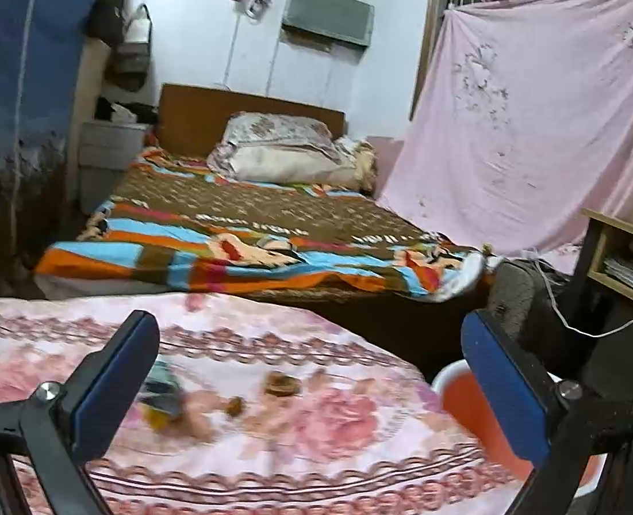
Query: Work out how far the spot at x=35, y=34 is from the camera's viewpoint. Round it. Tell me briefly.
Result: Relative to the camera, the spot at x=35, y=34 sits at a depth of 76 cm.
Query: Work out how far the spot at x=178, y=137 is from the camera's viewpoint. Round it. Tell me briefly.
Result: Relative to the camera, the spot at x=178, y=137 sits at a depth of 227 cm.
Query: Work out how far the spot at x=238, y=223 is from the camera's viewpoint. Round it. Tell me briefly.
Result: Relative to the camera, the spot at x=238, y=223 sits at a depth of 117 cm.
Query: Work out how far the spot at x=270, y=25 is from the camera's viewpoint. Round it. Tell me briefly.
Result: Relative to the camera, the spot at x=270, y=25 sits at a depth of 226 cm.
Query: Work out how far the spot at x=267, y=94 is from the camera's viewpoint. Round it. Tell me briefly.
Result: Relative to the camera, the spot at x=267, y=94 sits at a depth of 246 cm.
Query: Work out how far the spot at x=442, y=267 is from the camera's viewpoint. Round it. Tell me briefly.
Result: Relative to the camera, the spot at x=442, y=267 sits at a depth of 107 cm.
